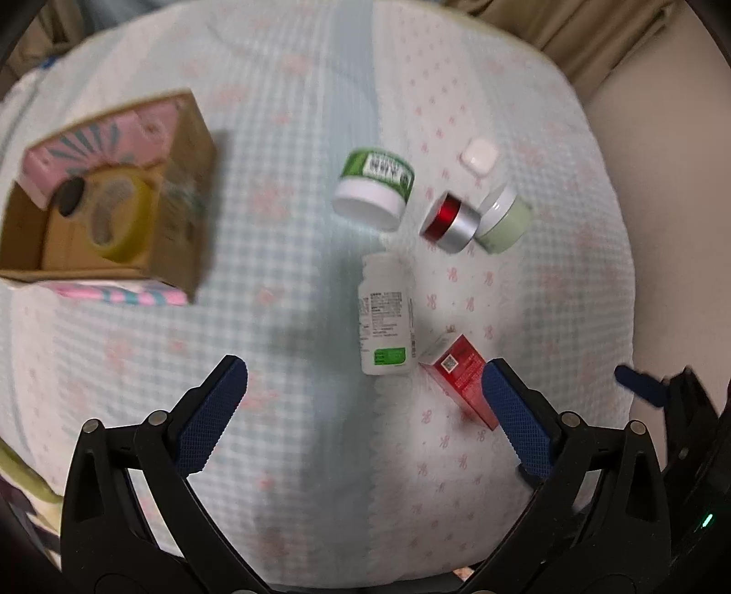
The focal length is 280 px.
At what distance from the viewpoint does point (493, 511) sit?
0.718 ft

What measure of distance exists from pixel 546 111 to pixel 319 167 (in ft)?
1.423

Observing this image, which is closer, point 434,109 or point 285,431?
point 285,431

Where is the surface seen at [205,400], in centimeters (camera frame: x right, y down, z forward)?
(-5.1, 3.7, 7.5)

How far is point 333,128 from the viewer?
10.44 inches

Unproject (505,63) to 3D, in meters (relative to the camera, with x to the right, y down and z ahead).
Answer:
(0.268, -0.423, 0.357)

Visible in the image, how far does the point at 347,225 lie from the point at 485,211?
0.132m

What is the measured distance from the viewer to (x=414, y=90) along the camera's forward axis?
299 millimetres

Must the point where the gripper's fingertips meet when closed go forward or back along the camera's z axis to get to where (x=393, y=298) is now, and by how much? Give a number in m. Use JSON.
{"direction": "forward", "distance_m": 0.098}

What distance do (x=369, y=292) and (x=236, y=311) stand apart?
112mm

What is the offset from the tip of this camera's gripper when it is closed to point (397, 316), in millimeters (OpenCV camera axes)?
(27, -10, 93)

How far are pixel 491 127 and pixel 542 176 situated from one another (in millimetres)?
98

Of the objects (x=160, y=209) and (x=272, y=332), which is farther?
(x=272, y=332)

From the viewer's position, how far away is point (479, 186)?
287mm

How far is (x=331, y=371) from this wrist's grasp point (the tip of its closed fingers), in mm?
101

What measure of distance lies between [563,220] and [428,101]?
24.1cm

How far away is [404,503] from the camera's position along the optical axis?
0.208 m

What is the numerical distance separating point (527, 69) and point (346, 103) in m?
0.422

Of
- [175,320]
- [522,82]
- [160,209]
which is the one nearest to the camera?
[160,209]

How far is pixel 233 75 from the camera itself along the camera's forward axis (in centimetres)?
25.7

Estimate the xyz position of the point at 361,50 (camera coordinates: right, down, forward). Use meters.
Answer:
(-0.004, -0.338, 0.299)

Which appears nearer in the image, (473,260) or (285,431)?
(285,431)

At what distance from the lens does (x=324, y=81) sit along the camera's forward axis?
0.276 metres

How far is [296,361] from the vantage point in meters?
0.218

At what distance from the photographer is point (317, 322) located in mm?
227

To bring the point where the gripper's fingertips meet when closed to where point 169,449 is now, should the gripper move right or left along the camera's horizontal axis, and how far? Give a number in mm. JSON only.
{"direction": "left", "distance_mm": 55}

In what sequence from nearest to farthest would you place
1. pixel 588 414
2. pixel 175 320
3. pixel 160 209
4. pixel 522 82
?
pixel 160 209, pixel 175 320, pixel 588 414, pixel 522 82
